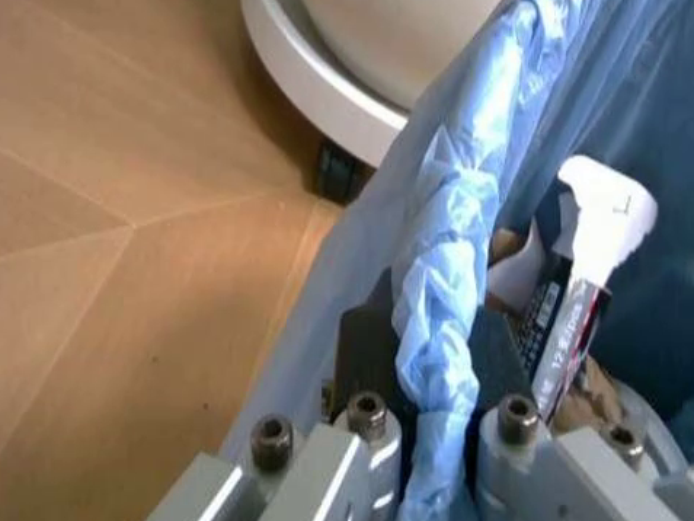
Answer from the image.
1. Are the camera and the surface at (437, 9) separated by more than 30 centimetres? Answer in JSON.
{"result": true}
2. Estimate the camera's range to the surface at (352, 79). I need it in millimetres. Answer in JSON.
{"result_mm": 469}
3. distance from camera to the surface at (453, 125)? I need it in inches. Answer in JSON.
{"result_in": 4.6}
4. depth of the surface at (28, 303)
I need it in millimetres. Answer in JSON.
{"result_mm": 400}
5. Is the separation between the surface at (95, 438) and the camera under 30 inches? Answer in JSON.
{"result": true}
